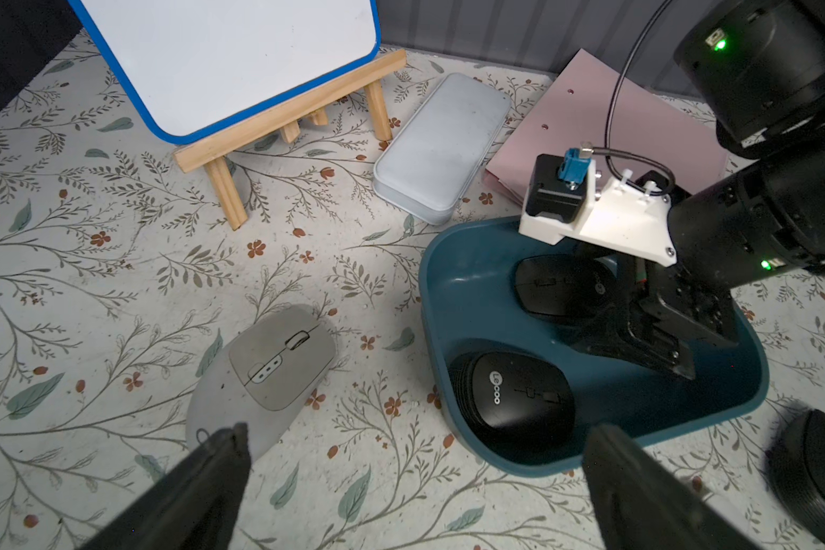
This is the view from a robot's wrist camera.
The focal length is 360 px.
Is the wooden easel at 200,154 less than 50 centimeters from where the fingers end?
Yes.
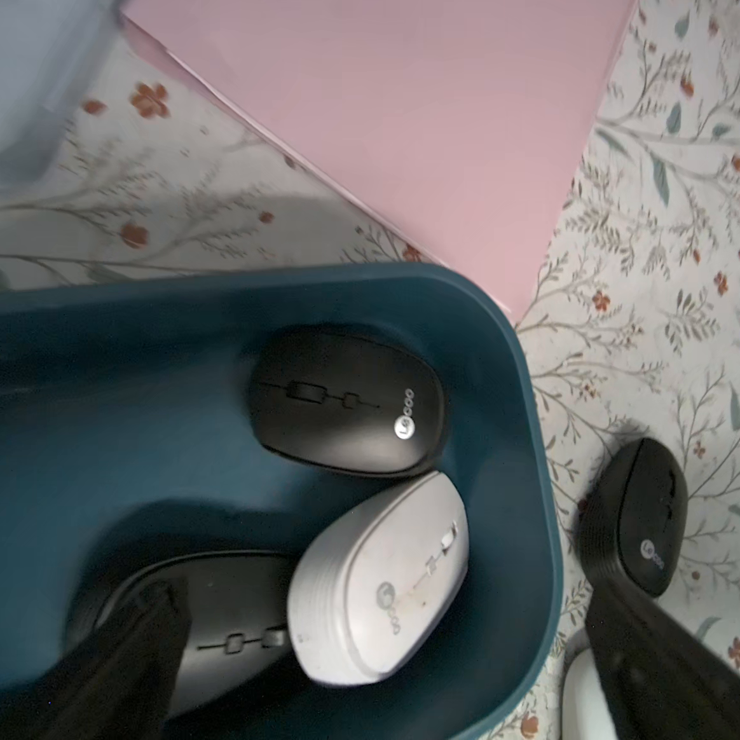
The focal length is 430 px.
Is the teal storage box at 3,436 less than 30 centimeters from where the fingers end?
Yes.
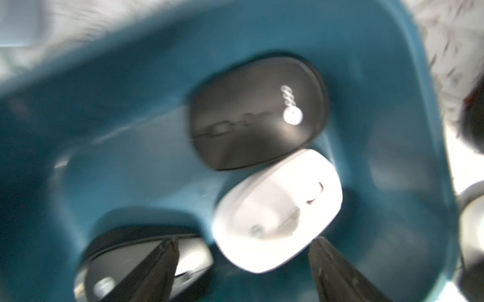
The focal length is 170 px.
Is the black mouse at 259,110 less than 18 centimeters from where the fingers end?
Yes.
